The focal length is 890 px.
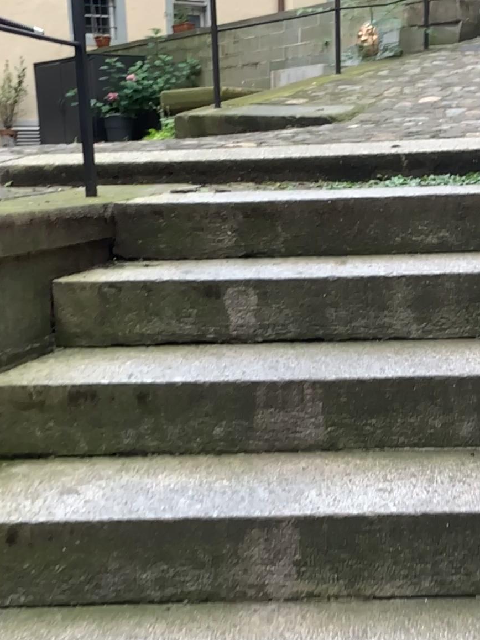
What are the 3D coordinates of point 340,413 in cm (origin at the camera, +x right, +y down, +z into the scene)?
(23, 21, 199)

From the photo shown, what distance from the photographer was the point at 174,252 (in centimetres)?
252

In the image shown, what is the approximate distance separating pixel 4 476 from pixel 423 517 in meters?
0.90

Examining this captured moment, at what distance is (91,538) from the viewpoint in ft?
5.64

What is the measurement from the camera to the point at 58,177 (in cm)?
320

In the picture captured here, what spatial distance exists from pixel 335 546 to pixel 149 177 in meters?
1.68

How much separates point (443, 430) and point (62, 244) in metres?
1.10

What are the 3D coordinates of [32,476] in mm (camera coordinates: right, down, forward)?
(-450, 340, 1931)

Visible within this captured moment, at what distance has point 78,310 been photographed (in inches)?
91.0

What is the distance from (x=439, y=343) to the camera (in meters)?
2.18

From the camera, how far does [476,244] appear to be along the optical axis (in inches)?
97.4

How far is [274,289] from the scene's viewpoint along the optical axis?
231cm

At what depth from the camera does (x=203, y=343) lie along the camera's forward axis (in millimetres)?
2274

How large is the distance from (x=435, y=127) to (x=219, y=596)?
2203 mm

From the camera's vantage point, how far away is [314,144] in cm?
318

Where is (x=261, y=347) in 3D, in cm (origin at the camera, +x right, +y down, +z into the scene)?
(5, 7, 218)
